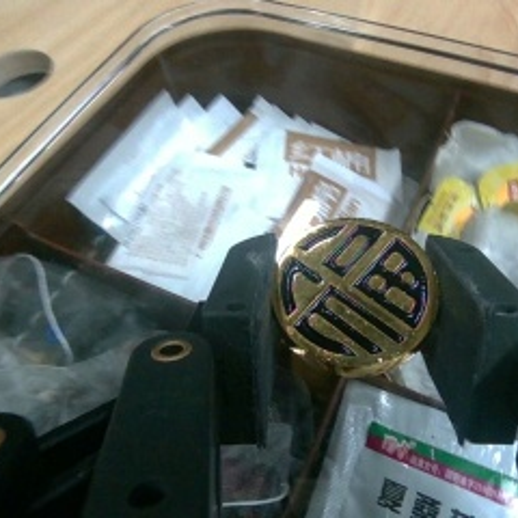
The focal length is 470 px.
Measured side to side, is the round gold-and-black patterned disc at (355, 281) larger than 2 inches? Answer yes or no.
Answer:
no
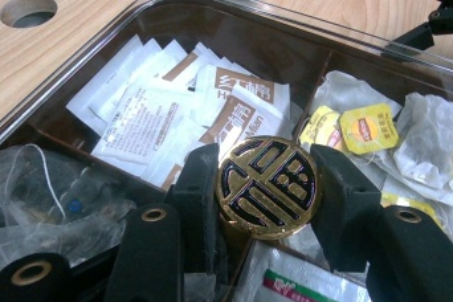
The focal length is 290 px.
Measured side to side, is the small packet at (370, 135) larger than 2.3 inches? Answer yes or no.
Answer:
no
